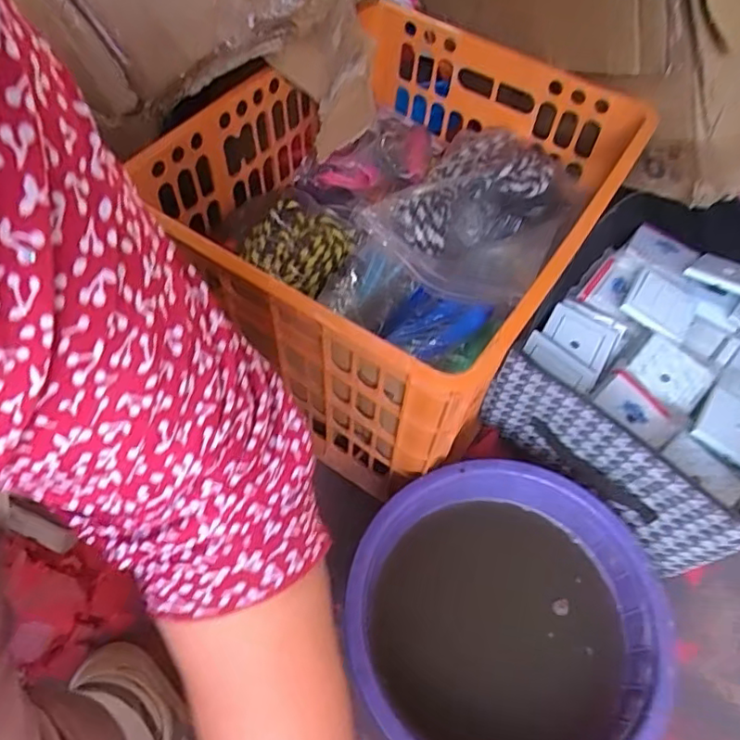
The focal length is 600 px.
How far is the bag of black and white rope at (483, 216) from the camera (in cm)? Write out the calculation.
Edges: (539, 146), (419, 279)
Physical size ≈ 20.7 cm
Size in pixels = √((539 − 419)² + (279 − 146)²) = 179 px
Depth = focal length × physical size / size in pixels = 600 × 20.7 / 179 = 69.4 cm
